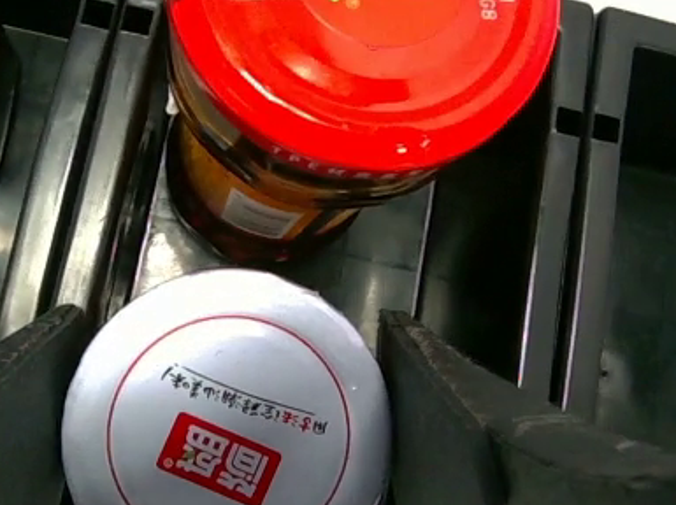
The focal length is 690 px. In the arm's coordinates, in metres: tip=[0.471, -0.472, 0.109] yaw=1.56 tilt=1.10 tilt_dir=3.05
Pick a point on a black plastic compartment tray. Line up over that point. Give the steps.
Black plastic compartment tray: at (664, 83)
Spot straight below the gripper: (230, 324)
Error right in the image ≈ 0.124 m
Error up in the image ≈ 0.071 m
Image right, in the arm's axes = (cos(yaw), sin(yaw)) = (cos(1.56), sin(1.56)) = (0.011, 1.000)
Image up, in the arm's axes = (-sin(yaw), cos(yaw)) = (-1.000, 0.011)
Move = error right × image right + error up × image up = 0.124 × (0.011, 1.000) + 0.071 × (-1.000, 0.011) = (-0.070, 0.125) m
New position = tip + move = (0.471, -0.472) + (-0.070, 0.125) = (0.401, -0.347) m
Length of the move = √((-0.070)² + 0.125²) = 0.143 m
Lined up before moving (within 0.02 m)? 0.143 ≥ 0.02, so no
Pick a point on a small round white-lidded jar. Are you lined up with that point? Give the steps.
Small round white-lidded jar: at (225, 440)
Spot straight below the gripper: (230, 324)
Error right in the image ≈ -0.002 m
Error up in the image ≈ -0.023 m
Image right, in the arm's axes = (cos(yaw), sin(yaw)) = (cos(1.56), sin(1.56)) = (0.011, 1.000)
Image up, in the arm's axes = (-sin(yaw), cos(yaw)) = (-1.000, 0.011)
Move = error right × image right + error up × image up = -0.002 × (0.011, 1.000) + (-0.023) × (-1.000, 0.011) = (0.023, -0.002) m
New position = tip + move = (0.471, -0.472) + (0.023, -0.002) = (0.494, -0.474) m
Length of the move = √(0.023² + (-0.002)²) = 0.023 m
Lined up (within 0.02 m)? 0.023 ≥ 0.02, so no
